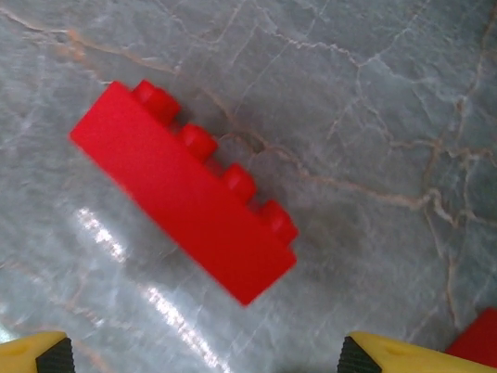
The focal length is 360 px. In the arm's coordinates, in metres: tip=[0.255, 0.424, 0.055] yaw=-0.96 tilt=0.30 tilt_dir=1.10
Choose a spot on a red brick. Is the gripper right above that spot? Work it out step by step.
Red brick: pixel (182, 211)
Spot straight below the gripper: (219, 293)
Gap right in the image: about -0.006 m
Gap up in the image: about 0.036 m
Image right, in the arm's axes = (cos(yaw), sin(yaw)) = (cos(-0.96), sin(-0.96)) = (0.574, -0.819)
Image up, in the arm's axes = (-sin(yaw), cos(yaw)) = (0.819, 0.574)
Move = gap right * image right + gap up * image up = -0.006 * (0.574, -0.819) + 0.036 * (0.819, 0.574) = (0.026, 0.026) m
New position = tip + move = (0.255, 0.424) + (0.026, 0.026) = (0.281, 0.450) m
Distance to move = sqrt(0.026^2 + 0.026^2) = 0.037 m
Lined up (within 0.02 m)? 0.037 >= 0.02, so no
